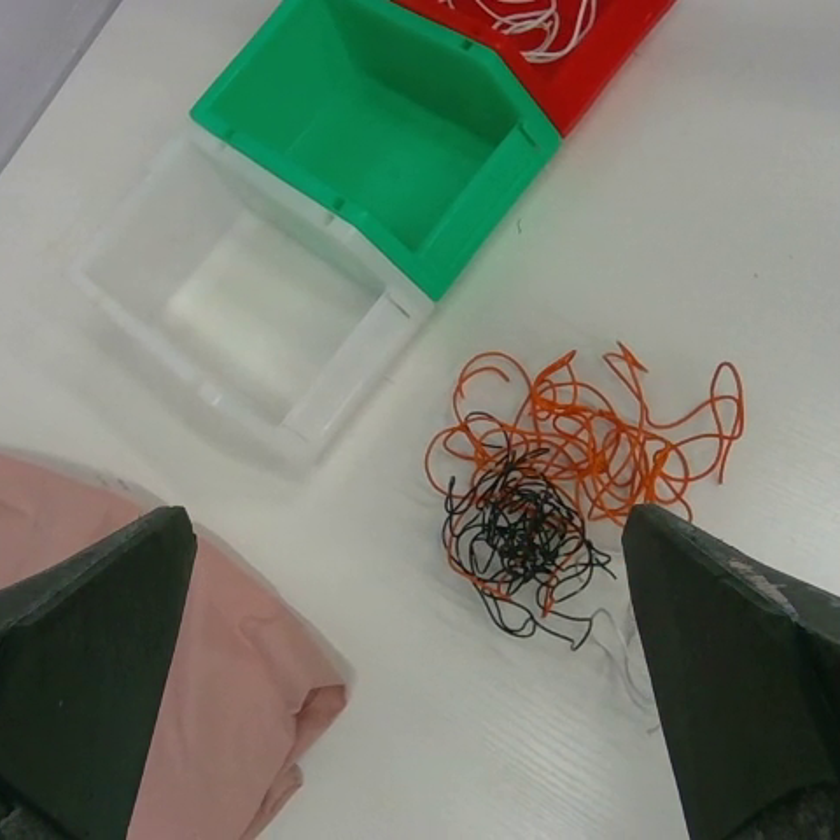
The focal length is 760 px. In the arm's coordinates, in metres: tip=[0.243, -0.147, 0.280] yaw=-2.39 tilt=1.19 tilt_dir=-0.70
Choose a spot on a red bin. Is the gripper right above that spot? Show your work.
Red bin: pixel (566, 83)
Going straight down, the gripper lands at: (561, 594)
Offset right in the image ≈ 0.025 m
Offset up in the image ≈ 0.280 m
Image right, in the arm's axes = (cos(yaw), sin(yaw)) = (cos(-2.39), sin(-2.39)) = (-0.731, -0.683)
Image up, in the arm's axes = (-sin(yaw), cos(yaw)) = (0.683, -0.731)
Move = offset right · image right + offset up · image up = 0.025 · (-0.731, -0.683) + 0.280 · (0.683, -0.731) = (0.173, -0.222) m
Target = tip + move = (0.243, -0.147) + (0.173, -0.222) = (0.416, -0.369) m
Distance to move = √(0.173² + (-0.222)²) = 0.281 m
Lined up (within 0.02 m)? 0.281 ≥ 0.02, so no
